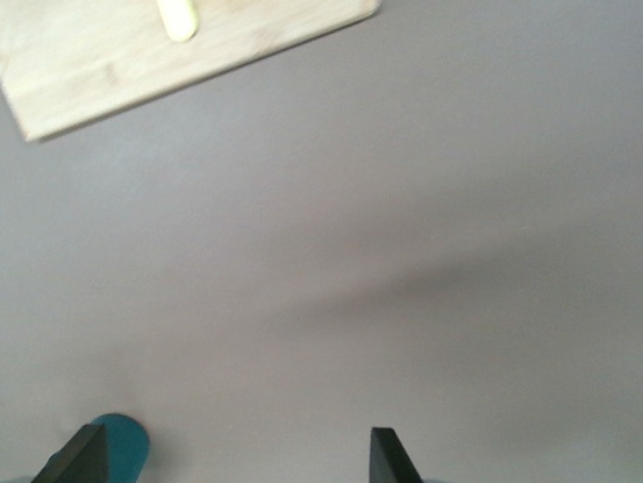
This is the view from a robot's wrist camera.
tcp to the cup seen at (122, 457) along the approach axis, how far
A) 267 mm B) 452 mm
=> A
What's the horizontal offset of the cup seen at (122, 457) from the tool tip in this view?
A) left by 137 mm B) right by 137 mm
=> A
